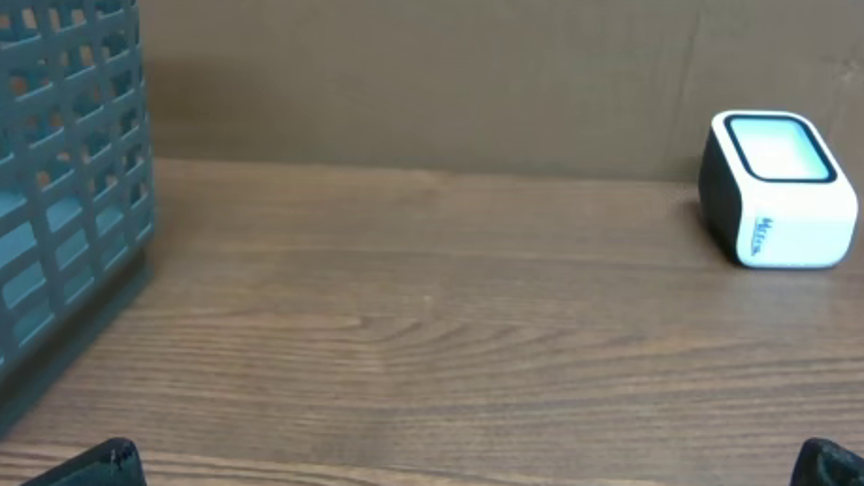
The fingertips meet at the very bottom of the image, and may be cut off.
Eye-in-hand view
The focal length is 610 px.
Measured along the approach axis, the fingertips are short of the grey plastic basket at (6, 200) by 0.192 m.
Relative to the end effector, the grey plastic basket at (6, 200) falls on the left.
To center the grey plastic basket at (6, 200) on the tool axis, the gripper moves 0.209 m to the left and 0.028 m down.
